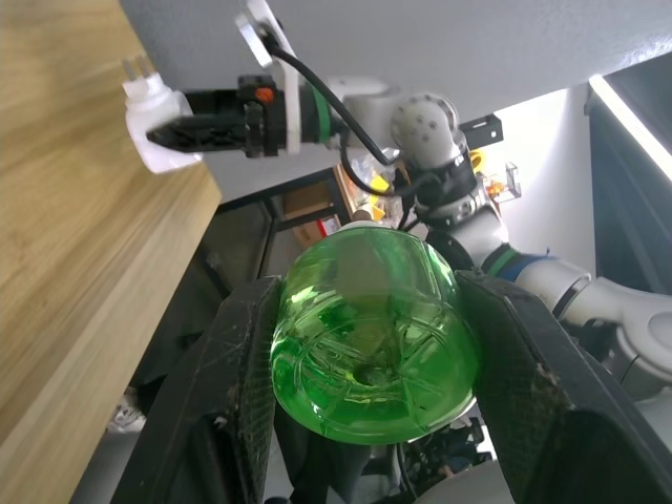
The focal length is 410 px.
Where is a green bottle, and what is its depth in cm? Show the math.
Position in the image: (374, 354)
Edge pixels: (359, 443), (398, 231)
Apparent span = √((398 − 359)² + (443 − 231)²) = 216 px
True span ≈ 4.9 cm
Depth = focal length × true span / apparent span = 410 × 4.9 / 216 = 9.3 cm
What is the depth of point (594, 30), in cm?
67.0
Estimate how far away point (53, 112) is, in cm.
29.3
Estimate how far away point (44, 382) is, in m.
0.231
